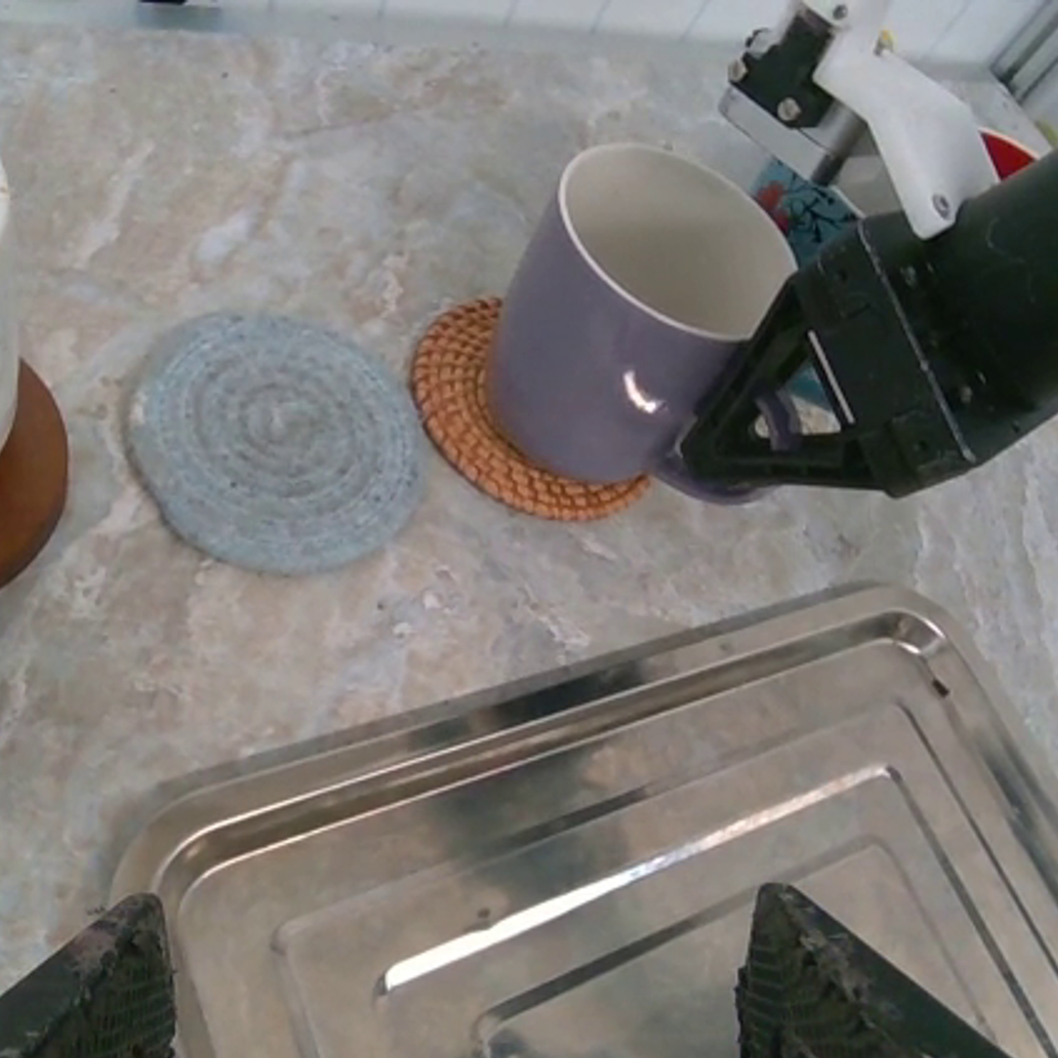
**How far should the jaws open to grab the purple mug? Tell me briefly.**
7.7 cm, roughly.

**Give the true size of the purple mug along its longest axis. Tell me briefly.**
close to 11.5 cm

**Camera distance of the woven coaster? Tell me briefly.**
37.7 cm from the camera.

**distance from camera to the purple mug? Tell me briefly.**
Roughly 30.0 cm.

